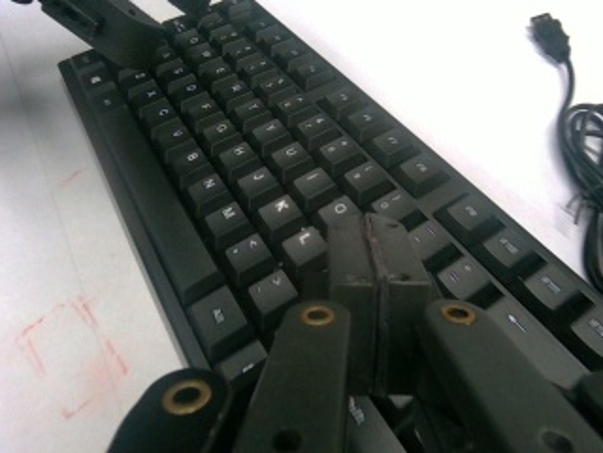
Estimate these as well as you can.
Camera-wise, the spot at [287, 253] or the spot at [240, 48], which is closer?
spot at [287, 253]
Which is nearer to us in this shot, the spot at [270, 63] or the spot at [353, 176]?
spot at [353, 176]
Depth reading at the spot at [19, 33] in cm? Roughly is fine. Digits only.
30
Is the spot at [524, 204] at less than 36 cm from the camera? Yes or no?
yes
